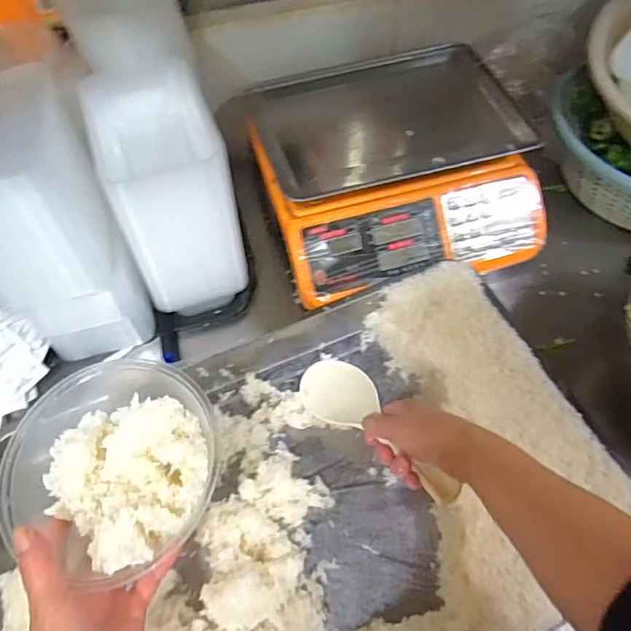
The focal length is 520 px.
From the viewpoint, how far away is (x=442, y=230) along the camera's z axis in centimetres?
67.3

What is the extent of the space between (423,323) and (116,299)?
352 mm

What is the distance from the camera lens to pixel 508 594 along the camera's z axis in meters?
0.458

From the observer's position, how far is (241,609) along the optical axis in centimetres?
44.5

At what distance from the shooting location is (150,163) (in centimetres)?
56.8

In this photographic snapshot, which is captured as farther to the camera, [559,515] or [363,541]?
[363,541]

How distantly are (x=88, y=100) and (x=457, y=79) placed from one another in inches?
21.16

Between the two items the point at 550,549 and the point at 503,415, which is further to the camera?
the point at 503,415

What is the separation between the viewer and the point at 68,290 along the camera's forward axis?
1.817 ft

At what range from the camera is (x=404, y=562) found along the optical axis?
0.517 meters

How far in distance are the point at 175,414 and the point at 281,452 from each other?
0.555 feet

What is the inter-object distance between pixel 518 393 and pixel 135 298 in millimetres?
443

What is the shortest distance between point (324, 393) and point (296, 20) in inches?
19.99

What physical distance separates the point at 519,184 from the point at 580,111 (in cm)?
21.6

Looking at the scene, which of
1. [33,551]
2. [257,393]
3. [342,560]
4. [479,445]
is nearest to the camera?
[33,551]

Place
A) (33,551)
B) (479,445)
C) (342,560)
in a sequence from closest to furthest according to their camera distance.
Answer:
(33,551)
(479,445)
(342,560)

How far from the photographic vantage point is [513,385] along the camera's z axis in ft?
1.870

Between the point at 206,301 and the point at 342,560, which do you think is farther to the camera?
the point at 206,301

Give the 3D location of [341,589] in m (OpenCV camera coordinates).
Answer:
(0.025, 0.264, 0.507)

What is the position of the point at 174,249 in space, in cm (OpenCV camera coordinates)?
(-15.1, -7.0, 56.0)

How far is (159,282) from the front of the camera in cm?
60.0

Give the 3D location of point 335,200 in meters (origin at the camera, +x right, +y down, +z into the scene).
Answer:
(0.025, -0.143, 0.655)

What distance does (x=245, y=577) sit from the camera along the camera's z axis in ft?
1.475
